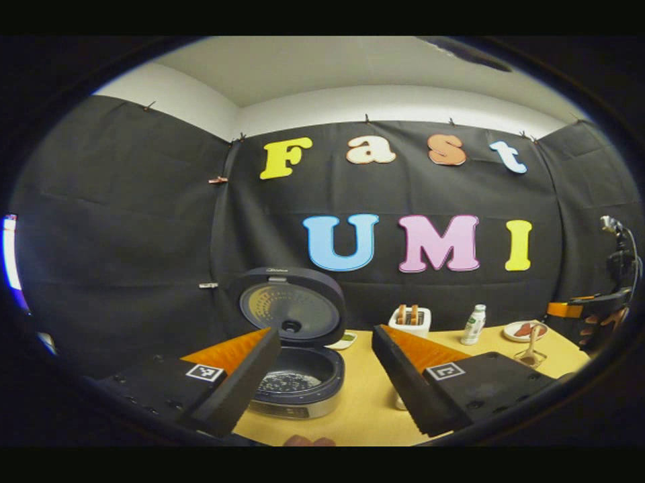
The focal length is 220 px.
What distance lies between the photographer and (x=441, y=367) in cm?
6.9

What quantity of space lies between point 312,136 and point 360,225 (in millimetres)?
616

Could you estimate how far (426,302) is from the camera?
0.812 meters

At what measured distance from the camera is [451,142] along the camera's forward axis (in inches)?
33.51

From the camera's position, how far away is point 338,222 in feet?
3.171

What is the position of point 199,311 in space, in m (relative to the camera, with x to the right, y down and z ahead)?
(-0.674, 0.431, 0.972)

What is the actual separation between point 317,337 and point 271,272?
0.716 feet

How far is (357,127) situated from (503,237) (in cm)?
96.8

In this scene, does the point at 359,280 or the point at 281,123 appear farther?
the point at 281,123

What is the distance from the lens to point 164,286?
814 millimetres

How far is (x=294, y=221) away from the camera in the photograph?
100.6 centimetres

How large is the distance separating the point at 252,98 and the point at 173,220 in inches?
49.71

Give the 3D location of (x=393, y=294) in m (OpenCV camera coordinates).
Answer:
(0.307, 0.263, 0.866)

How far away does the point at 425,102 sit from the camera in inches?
37.31

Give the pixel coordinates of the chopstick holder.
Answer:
(530, 359)

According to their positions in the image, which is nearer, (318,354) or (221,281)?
(318,354)

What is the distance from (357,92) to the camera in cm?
108.4

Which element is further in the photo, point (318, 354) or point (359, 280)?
point (359, 280)

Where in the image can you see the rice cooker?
(295, 386)

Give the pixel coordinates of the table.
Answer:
(365, 409)
